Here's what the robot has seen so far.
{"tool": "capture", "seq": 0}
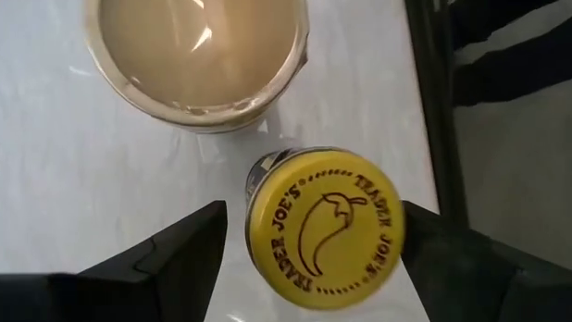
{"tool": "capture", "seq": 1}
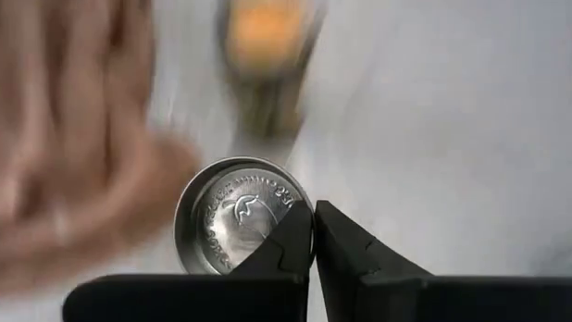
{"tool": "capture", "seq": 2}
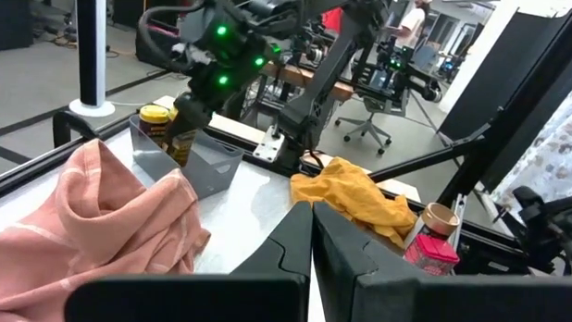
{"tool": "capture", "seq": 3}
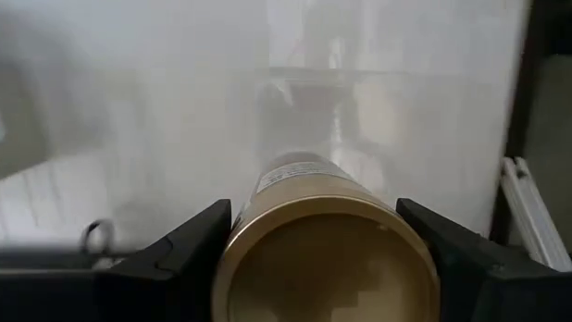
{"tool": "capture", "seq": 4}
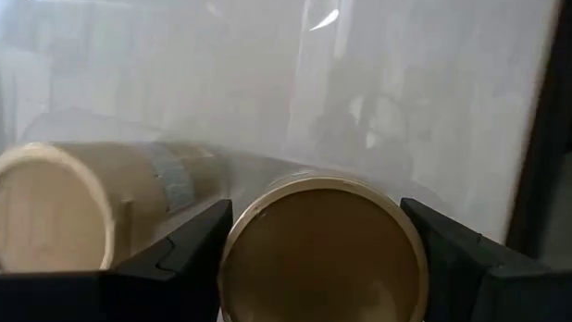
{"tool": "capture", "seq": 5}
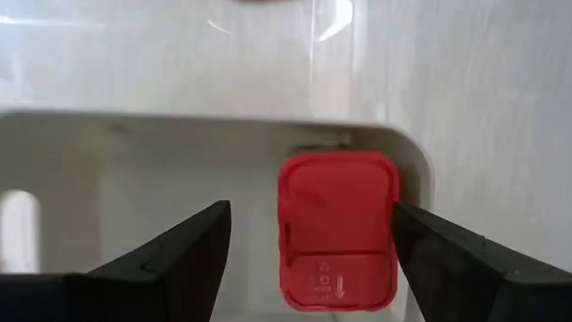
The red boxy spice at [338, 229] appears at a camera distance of 4 in.
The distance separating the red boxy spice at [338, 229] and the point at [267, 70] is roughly 5 in.
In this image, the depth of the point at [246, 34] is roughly 8 in.
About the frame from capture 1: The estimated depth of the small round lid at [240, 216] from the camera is 4 in.
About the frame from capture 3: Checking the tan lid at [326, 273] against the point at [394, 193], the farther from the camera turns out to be the point at [394, 193].
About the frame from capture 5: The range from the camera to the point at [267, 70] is 8 in.
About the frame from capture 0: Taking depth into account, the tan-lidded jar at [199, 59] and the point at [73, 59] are 6 in apart.
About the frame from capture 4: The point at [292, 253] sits 3 in from the camera.
